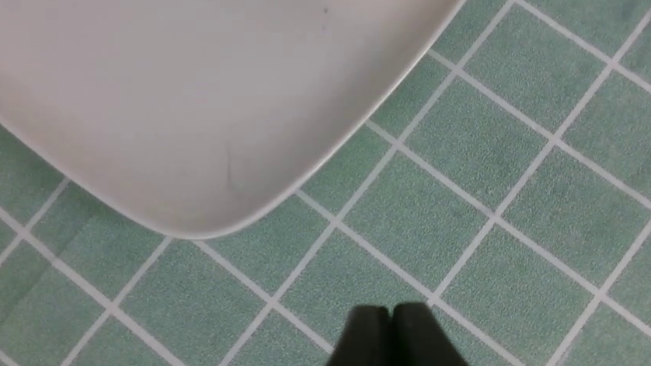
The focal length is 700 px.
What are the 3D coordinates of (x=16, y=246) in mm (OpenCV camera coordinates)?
(-125, 26, 295)

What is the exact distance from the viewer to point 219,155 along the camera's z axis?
28.5 cm

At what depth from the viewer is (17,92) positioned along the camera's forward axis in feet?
0.97

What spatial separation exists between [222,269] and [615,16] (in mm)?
193

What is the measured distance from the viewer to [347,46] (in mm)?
291

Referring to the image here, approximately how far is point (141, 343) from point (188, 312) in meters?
0.02

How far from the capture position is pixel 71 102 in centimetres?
29.6

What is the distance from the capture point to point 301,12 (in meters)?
0.29

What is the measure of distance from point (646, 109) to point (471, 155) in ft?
0.24

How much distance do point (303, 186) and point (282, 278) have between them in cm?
3.8

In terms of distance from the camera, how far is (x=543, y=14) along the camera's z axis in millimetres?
293

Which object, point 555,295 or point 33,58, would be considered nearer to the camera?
point 555,295

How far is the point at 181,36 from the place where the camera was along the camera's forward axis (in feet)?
0.97

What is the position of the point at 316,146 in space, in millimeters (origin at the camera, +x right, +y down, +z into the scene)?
(-3, -14, 274)

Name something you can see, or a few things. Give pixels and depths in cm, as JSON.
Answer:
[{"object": "bench", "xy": [624, 193], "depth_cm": 27.5}]

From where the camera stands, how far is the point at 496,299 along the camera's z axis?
0.27m
